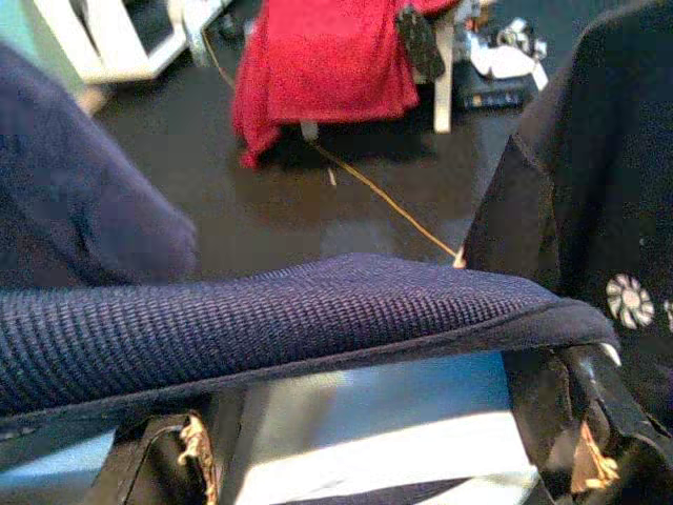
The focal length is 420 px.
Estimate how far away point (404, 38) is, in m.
0.955
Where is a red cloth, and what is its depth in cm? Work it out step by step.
Pixel: (326, 60)
Opposite edges: (236, 86), (409, 67)
Size in the image = √((409 − 236)² + (86 − 67)²) = 174 px
Real size ≈ 46.6 cm
Distance = focal length × real size ÷ size in the image = 420 × 46.6 ÷ 174 = 112.5 cm
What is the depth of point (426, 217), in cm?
106.0
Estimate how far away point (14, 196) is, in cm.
31.6
